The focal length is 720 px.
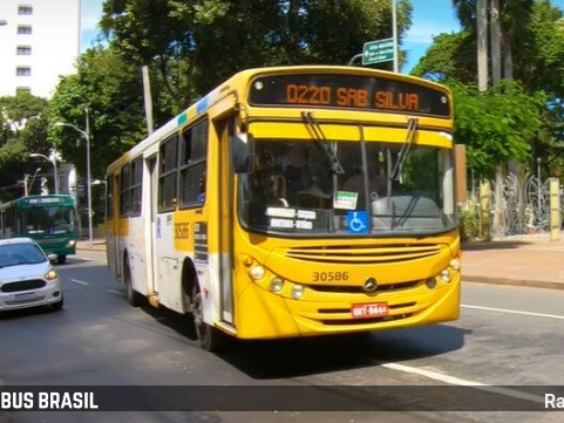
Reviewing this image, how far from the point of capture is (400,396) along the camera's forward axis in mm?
6501

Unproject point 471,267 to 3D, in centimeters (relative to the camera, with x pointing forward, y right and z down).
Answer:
(1921, 506, 150)

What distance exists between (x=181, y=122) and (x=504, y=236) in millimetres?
23020

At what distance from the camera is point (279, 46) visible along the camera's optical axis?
29.0 m

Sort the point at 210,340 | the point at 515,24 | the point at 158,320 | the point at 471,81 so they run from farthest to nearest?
the point at 471,81 > the point at 515,24 > the point at 158,320 > the point at 210,340

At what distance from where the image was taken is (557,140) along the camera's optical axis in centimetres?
4463

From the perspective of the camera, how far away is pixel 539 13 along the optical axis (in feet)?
130

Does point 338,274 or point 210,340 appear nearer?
point 338,274

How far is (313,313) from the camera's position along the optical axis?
7.16 m

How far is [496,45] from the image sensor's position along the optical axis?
3073 cm

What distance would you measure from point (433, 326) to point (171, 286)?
372cm

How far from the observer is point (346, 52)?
98.5 ft

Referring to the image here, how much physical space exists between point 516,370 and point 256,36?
21636 millimetres

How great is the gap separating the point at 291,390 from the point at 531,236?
25324 mm

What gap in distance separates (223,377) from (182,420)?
1.47 meters

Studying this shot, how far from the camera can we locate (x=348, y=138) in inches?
296

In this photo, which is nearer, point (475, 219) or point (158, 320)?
point (158, 320)

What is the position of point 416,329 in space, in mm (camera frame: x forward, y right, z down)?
(9959, 1860, 1634)

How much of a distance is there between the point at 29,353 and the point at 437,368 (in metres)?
5.65

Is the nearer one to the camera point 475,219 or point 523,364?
point 523,364

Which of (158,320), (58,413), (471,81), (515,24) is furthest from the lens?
(471,81)

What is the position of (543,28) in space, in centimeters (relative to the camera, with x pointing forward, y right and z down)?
(3800, 1381, -966)

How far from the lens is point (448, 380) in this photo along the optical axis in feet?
23.0
